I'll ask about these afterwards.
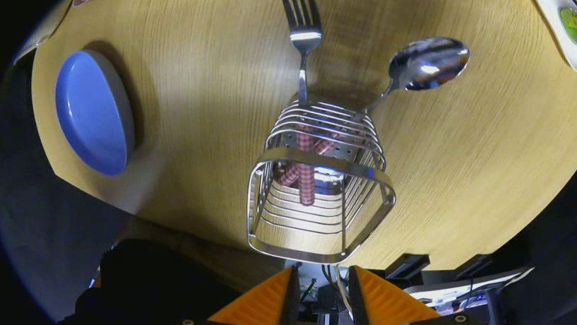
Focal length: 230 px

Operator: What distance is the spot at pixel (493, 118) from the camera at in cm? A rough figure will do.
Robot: ~15 centimetres
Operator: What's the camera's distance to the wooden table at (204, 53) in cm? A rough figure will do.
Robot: ~17 centimetres
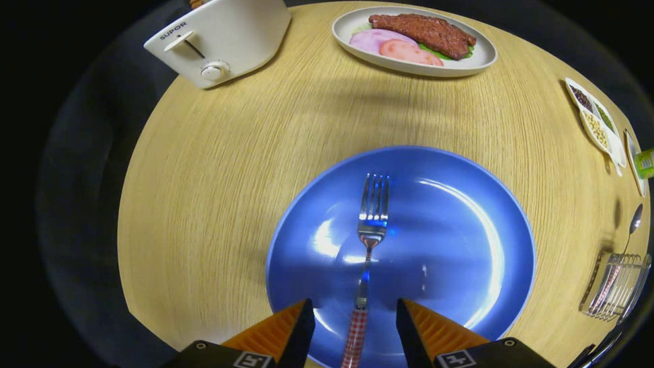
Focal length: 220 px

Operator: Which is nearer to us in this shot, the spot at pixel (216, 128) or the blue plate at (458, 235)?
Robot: The blue plate at (458, 235)
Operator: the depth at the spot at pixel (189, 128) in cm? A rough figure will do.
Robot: ~25 centimetres
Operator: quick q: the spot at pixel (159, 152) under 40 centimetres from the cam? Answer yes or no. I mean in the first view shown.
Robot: Yes
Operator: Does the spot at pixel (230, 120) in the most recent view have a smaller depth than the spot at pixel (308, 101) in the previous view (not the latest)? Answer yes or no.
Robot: No
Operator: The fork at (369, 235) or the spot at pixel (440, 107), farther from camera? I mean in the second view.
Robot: The spot at pixel (440, 107)
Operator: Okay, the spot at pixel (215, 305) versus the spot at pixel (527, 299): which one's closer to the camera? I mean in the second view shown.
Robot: The spot at pixel (527, 299)
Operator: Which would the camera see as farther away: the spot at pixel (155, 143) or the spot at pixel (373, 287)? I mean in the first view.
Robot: The spot at pixel (155, 143)
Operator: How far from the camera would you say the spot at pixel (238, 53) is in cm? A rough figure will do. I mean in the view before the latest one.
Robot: ~17 centimetres
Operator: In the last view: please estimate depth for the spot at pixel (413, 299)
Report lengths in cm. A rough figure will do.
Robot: ~14 centimetres
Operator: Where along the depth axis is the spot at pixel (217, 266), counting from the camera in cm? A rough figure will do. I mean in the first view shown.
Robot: ~36 centimetres
